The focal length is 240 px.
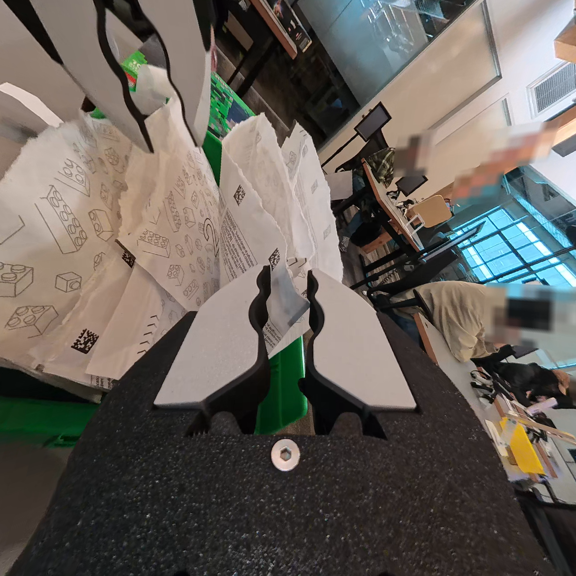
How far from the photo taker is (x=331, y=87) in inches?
130.66

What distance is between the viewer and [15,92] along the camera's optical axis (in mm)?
239

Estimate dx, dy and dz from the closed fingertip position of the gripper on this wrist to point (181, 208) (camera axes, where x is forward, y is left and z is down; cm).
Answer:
(6.3, 9.1, -5.8)

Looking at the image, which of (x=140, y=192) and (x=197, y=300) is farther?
(x=197, y=300)

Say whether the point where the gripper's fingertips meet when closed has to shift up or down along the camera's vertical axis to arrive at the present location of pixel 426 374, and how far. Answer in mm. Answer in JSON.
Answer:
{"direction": "down", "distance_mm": 35}

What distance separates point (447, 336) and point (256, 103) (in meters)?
3.429

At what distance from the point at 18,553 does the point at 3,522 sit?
0.83 inches

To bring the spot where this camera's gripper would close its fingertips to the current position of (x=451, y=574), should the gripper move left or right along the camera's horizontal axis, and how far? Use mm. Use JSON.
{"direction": "right", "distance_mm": 24}

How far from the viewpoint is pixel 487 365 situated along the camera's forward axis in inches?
90.63

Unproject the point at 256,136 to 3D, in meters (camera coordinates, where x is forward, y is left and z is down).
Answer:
(0.191, 0.025, -0.120)

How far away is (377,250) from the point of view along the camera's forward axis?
4.372 metres

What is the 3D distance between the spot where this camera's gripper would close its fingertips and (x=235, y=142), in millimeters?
117

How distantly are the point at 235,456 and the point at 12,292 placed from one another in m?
0.128

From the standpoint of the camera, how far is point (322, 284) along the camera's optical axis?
11.0 cm

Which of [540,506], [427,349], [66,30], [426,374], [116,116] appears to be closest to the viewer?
[426,374]

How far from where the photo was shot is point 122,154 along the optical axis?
0.602 feet

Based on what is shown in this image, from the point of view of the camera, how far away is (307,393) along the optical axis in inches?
3.11

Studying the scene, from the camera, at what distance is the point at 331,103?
3.462 metres

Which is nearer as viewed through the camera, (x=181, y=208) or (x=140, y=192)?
(x=140, y=192)

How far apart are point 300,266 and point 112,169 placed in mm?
153

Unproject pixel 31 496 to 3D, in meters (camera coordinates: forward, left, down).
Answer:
(0.159, 0.169, 0.138)

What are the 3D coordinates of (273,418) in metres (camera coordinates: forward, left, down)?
(0.209, 0.013, 0.113)

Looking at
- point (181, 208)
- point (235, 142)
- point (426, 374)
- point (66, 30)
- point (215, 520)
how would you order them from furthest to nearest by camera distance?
1. point (181, 208)
2. point (235, 142)
3. point (66, 30)
4. point (426, 374)
5. point (215, 520)

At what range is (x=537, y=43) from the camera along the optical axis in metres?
2.858

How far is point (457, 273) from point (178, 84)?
5.814m

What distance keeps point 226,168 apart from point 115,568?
0.184 m

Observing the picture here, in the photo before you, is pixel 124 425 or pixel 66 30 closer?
pixel 124 425
